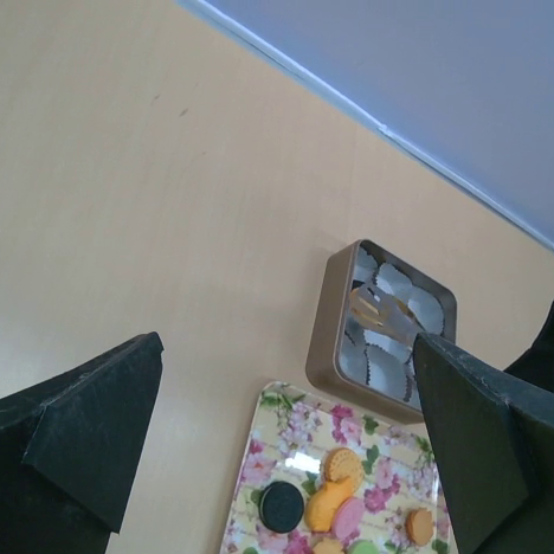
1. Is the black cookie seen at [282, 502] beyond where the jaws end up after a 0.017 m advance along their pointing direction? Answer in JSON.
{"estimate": true}
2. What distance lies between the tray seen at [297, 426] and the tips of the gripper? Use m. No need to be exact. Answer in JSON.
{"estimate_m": 0.36}
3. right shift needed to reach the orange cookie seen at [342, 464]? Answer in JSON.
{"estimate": true}
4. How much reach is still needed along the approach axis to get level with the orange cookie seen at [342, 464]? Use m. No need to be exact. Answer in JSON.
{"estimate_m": 0.08}
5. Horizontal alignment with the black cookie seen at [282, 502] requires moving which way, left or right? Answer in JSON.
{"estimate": "left"}
